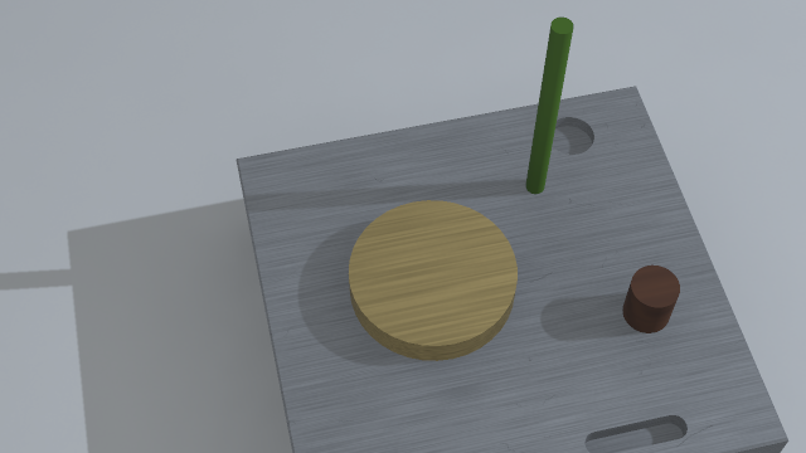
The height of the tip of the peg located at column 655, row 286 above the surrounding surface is 1.2 cm.
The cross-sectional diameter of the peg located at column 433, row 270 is 3.8 cm.
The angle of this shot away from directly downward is 33 degrees.
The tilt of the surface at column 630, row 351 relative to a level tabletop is 0 degrees.
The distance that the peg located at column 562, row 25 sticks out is 5.7 cm.
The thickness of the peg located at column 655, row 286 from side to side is 1.1 cm.
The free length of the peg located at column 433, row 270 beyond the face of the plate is 0.7 cm.
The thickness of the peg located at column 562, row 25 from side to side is 0.5 cm.
